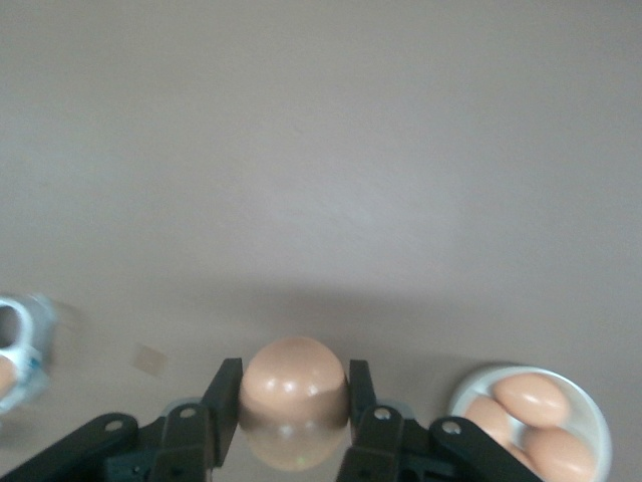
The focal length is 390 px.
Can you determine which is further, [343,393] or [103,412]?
[103,412]

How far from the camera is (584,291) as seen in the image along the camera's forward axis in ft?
1.14

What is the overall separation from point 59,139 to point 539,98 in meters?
0.47

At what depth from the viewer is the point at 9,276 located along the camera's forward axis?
15.14 inches

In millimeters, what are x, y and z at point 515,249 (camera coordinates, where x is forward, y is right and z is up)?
(352, 175, -6)

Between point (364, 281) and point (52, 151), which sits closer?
point (364, 281)

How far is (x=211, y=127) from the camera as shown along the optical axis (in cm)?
37.5

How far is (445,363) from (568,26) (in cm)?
33.0

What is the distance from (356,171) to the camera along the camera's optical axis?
1.196ft

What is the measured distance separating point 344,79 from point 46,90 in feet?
0.98

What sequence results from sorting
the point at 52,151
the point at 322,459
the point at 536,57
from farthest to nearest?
the point at 52,151 > the point at 536,57 > the point at 322,459

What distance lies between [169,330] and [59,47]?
0.30 m

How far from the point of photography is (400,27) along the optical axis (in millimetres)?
366

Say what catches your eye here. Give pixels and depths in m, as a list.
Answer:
- white bowl (591, 406): 0.311 m
- egg (294, 380): 0.141 m

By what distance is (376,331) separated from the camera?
1.177 ft

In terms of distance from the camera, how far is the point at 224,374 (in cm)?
14.3

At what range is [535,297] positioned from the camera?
1.148 ft

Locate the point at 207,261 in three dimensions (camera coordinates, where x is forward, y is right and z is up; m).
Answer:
(0.372, -0.111, -0.018)
